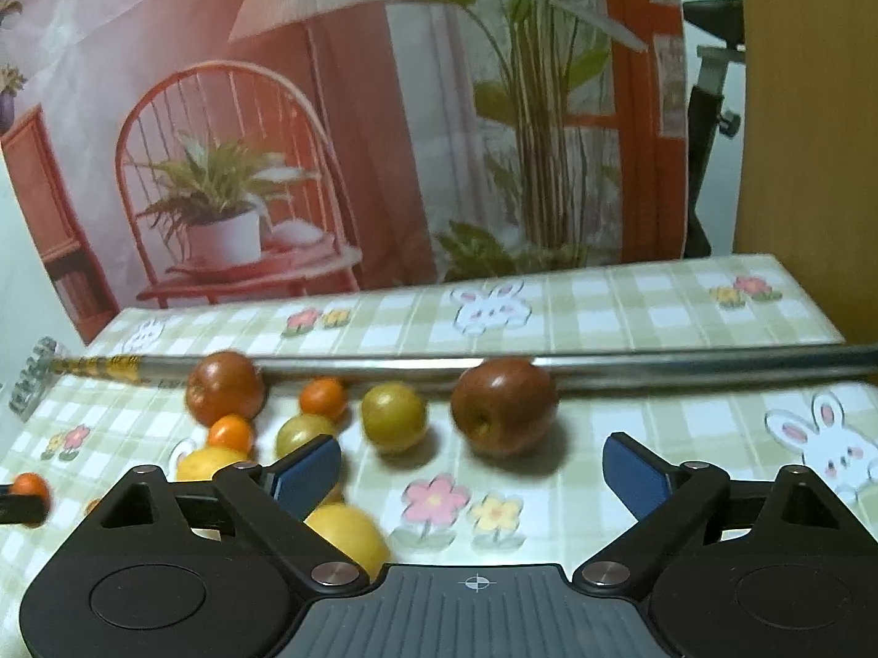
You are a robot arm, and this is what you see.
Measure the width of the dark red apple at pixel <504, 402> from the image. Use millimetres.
roughly 65 millimetres
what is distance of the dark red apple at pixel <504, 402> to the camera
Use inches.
It's 10.4 inches away.
